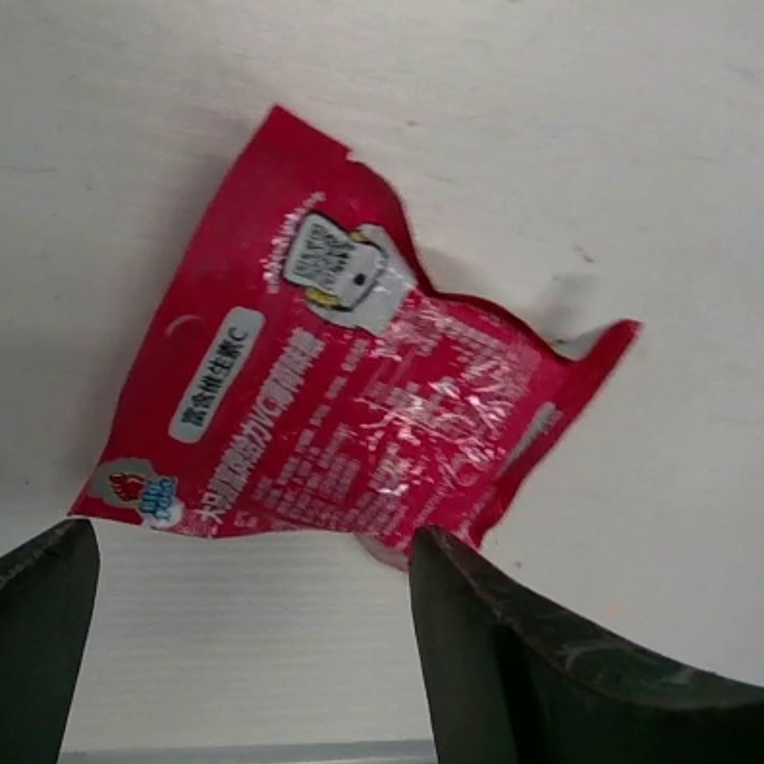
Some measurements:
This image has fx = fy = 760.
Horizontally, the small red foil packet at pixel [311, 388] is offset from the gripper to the right.
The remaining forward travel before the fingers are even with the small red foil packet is 3 cm.
